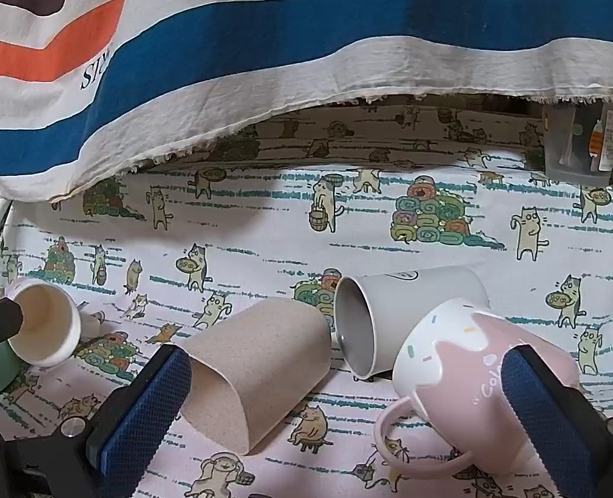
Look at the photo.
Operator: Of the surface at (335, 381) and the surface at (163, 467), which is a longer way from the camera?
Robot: The surface at (335, 381), by depth.
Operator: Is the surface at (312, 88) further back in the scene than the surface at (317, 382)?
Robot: yes
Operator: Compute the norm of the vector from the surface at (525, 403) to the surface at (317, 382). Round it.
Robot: Roughly 8 in.
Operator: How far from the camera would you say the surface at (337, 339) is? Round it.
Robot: Roughly 13 in.
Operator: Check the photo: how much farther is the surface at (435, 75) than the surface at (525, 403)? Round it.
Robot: 7 in, approximately.
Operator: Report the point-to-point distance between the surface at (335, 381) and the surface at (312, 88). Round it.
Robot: ~10 in
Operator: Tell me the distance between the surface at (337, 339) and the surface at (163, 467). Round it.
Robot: The distance is about 7 in.
